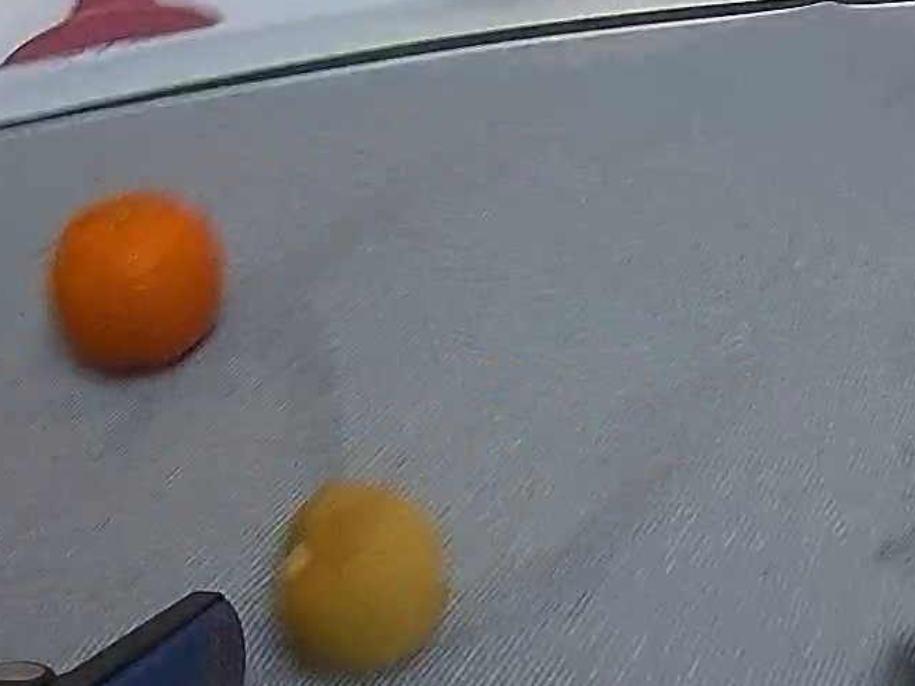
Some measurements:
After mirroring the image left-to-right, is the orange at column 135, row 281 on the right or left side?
right
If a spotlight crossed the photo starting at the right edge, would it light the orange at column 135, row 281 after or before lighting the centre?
after
